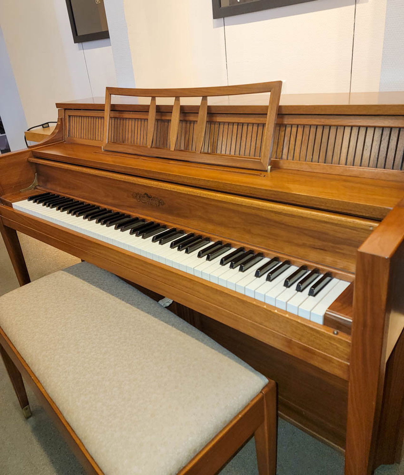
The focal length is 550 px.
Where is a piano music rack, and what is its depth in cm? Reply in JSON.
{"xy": [194, 126], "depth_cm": 192.4}
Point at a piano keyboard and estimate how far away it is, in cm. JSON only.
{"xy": [196, 254], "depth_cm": 169.1}
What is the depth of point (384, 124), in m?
1.50
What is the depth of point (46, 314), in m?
1.79
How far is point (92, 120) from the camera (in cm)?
244.4
